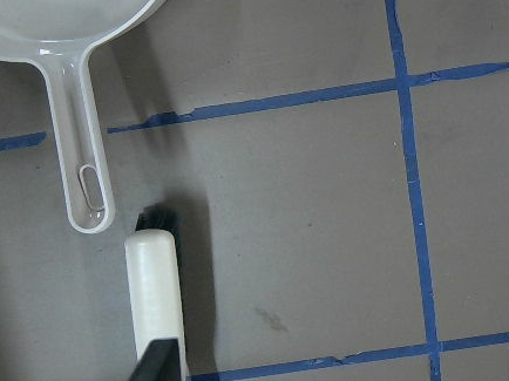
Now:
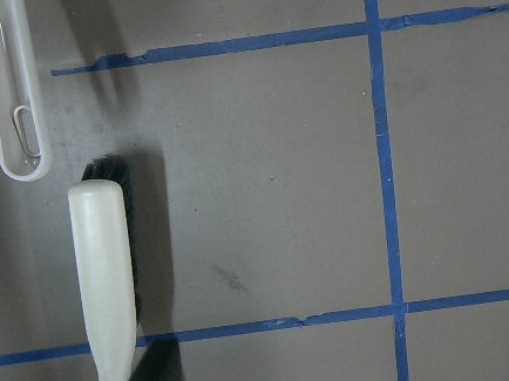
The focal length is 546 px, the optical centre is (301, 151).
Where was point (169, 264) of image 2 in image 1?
[214, 306]
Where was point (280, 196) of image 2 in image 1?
[318, 241]
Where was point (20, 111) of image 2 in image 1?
[85, 170]
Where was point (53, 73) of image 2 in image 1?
[109, 130]
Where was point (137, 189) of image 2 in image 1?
[185, 236]
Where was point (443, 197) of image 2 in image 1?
[473, 240]
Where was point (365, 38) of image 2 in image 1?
[395, 93]
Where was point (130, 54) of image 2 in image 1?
[179, 112]
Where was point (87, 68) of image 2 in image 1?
[140, 125]
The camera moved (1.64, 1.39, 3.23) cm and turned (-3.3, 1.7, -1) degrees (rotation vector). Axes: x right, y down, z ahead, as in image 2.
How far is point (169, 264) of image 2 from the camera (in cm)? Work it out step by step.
In image 1: (214, 306)
Lens distortion: small
Without the rotation = (214, 306) rotated by (3.3, -1.7, 1) degrees = (196, 272)
Shift in x = 196 − 169 = 27 px
Pixels from centre = 196 − 301 = -105 px
Depth = (focal length × move right − pixels from centre × move ahead) ÷ shift = (546 × 1.64 − (-105) × 3.23) ÷ 27 = (895.44 − (-339.15)) ÷ 27 = 1234.59 ÷ 27 = 45.7 cm
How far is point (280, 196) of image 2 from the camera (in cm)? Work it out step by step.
In image 1: (318, 241)
Lens distortion: small
Without the rotation = (318, 241) rotated by (3.3, -1.7, 1) degrees = (300, 209)
Shift in x = 300 − 280 = 20 px
Pixels from centre = 300 − 301 = -1 px
Depth = (focal length × move right − pixels from centre × move ahead) ÷ shift = (546 × 1.64 − (-1) × 3.23) ÷ 20 = (895.44 − (-3.23)) ÷ 20 = 898.67 ÷ 20 = 44.9 cm
